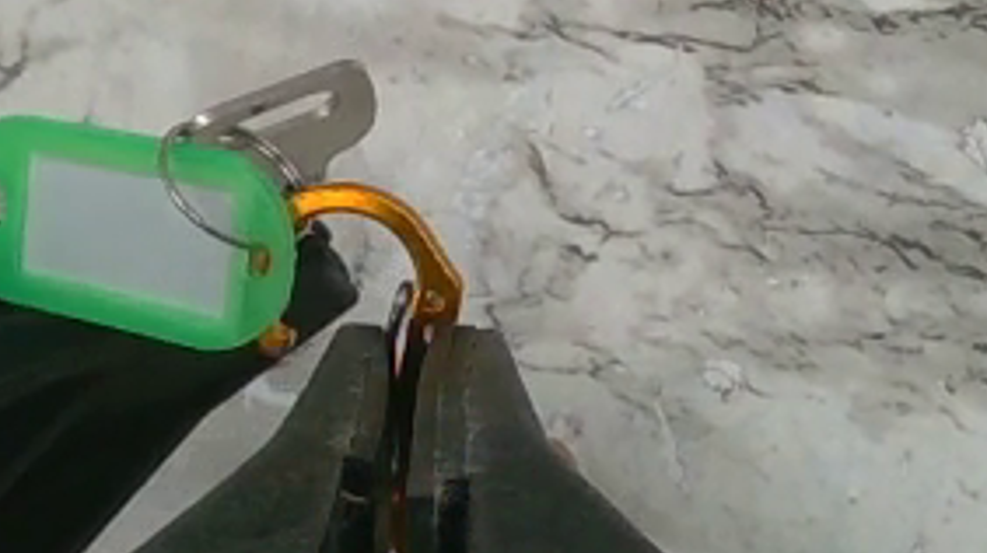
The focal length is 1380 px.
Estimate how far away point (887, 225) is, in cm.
27.1
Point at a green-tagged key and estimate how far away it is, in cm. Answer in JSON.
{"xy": [68, 229], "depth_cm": 15.6}
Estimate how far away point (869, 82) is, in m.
0.276
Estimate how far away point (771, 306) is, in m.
0.275
